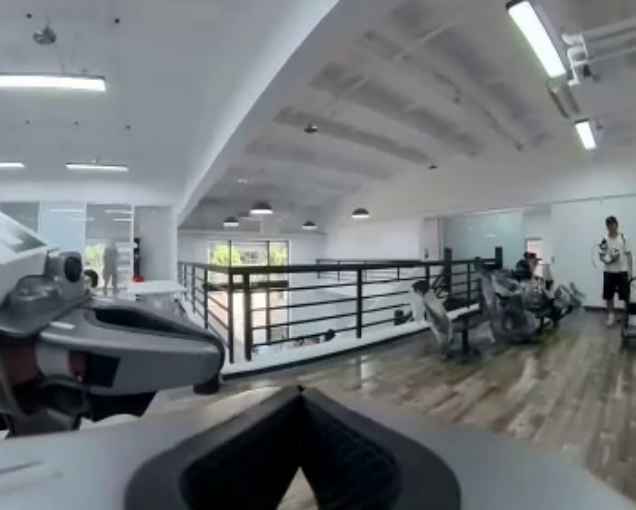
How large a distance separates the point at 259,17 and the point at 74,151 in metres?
5.710

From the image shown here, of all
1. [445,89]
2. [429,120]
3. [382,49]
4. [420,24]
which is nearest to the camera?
[420,24]

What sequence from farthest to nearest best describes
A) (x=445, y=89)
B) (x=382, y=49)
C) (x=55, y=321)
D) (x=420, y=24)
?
1. (x=445, y=89)
2. (x=382, y=49)
3. (x=420, y=24)
4. (x=55, y=321)

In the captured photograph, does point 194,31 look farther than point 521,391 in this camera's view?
Yes

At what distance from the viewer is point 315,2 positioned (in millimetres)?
1052

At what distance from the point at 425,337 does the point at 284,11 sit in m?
3.752

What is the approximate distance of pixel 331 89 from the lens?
11.953ft

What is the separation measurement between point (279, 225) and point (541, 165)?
5.582 metres

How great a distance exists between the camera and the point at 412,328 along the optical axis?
12.201 ft

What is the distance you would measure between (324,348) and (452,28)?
3.707m

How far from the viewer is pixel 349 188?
6213 millimetres

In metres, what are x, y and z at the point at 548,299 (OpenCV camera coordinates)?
(3.512, 0.672, 3.476)

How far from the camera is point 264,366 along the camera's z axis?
2439mm

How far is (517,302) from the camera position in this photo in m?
2.764

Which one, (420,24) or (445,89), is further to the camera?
(445,89)

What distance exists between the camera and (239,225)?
5593 millimetres

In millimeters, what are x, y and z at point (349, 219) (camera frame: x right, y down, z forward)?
(706, -785, 6030)

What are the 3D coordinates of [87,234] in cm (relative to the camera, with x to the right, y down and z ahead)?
(-490.5, -44.2, 472.8)

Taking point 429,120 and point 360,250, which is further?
point 360,250

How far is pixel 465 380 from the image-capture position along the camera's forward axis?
2147 millimetres

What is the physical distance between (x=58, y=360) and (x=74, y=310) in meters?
0.039

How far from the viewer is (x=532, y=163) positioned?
183.36 inches

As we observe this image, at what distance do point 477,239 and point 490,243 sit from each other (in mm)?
282
